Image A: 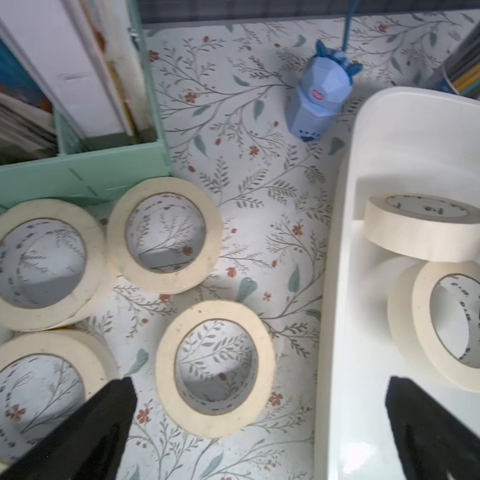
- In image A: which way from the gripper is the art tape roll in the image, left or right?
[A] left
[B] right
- B
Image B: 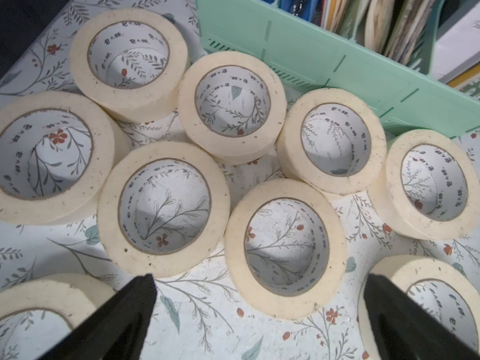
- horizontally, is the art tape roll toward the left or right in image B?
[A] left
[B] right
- A
